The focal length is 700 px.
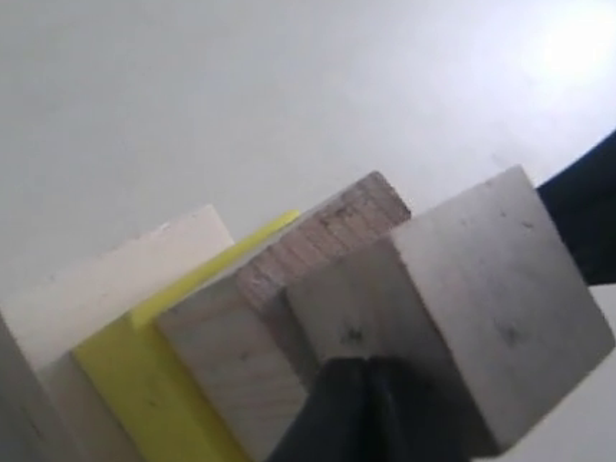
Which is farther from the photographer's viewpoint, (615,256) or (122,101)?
(122,101)

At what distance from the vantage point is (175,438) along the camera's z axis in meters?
0.196

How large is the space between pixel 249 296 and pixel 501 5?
1.454 feet

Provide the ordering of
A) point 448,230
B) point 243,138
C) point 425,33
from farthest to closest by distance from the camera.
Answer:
point 425,33 → point 243,138 → point 448,230

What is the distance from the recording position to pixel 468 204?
120mm

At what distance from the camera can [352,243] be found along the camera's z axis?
0.510 feet

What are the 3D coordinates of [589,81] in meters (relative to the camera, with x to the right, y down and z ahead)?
(0.220, -0.118, 0.540)

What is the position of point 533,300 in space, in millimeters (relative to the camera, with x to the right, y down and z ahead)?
(39, 12, 121)

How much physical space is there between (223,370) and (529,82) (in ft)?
1.344

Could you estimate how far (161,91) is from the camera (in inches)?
14.22

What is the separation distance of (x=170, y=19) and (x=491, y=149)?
0.221 meters

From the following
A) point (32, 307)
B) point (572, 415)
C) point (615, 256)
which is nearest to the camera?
point (615, 256)

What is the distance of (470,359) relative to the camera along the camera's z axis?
0.111 metres

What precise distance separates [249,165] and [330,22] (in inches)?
4.62

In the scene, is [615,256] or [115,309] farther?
[115,309]

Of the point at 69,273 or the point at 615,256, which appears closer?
the point at 615,256

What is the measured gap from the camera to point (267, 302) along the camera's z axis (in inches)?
5.56

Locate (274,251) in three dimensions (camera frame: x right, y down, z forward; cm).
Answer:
(-0.7, 0.4, 14.6)

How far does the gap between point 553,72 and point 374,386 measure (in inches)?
18.70

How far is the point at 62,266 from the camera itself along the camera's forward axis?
1.031 feet

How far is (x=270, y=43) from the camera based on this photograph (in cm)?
40.2

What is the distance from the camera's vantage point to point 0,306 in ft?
0.732

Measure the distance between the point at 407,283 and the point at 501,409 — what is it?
26 millimetres
